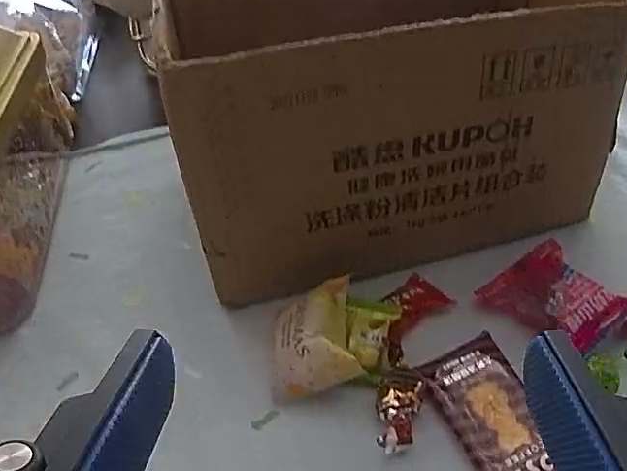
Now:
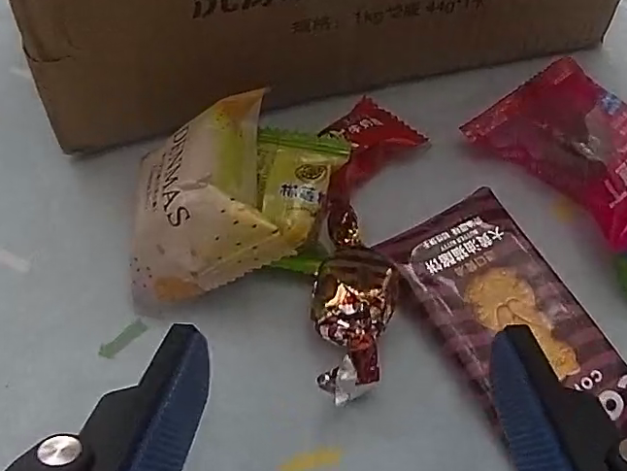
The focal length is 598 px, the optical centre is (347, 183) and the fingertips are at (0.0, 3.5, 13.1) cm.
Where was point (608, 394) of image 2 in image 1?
[530, 466]
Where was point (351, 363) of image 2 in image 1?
[395, 432]
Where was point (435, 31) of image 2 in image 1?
[459, 228]
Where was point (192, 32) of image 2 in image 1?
[307, 240]
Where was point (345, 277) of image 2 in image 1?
[394, 385]
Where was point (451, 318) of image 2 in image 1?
[456, 409]
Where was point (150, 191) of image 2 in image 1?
[285, 335]
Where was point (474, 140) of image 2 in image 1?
[482, 300]
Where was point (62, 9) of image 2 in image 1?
[228, 229]
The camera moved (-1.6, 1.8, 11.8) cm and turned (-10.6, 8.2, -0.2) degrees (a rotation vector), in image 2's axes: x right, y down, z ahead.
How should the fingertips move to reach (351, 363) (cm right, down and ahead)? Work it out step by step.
Match in image 1: (395, 432)
Lens distortion: too large to triangulate
Depth ≈ 14.3 cm
Right of the camera = (x - centre x) * depth / focal length = (351 - 347) * 14.3 / 598 = 0.1 cm
Down from the camera = (y - centre y) * depth / focal length = (363 - 183) * 14.3 / 598 = 4.3 cm
Offset = (right, down, depth) - fingertips = (0.1, 4.3, 14.3) - (0.0, 3.5, 13.1) = (0.1, 0.8, 1.2) cm
Between the fingers? maybe
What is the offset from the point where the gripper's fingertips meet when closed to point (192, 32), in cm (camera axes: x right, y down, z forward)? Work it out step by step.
Match in image 1: (307, 240)
Lens distortion: small
With the camera's turn undone = (307, 240) rotated by (10.6, -8.2, 0.2) degrees = (219, 129)
Shift in y = 129 - 32 = 97 px
Pixels from centre = 129 - 183 = -54 px
Depth = (focal length * move down - pixels from centre * move ahead) / shift = (598 * 1.8 - (-54) * 11.8) / 97 = (1076.4 - (-637.2)) / 97 = 1713.6 / 97 = 17.7 cm
Right of the camera ≈ -4.8 cm
Down from the camera ≈ -4.7 cm
Offset = (right, down, depth) - fingertips = (-4.8, -4.7, 17.7) - (0.0, 3.5, 13.1) = (-4.8, -8.2, 4.6) cm
Between the fingers? no
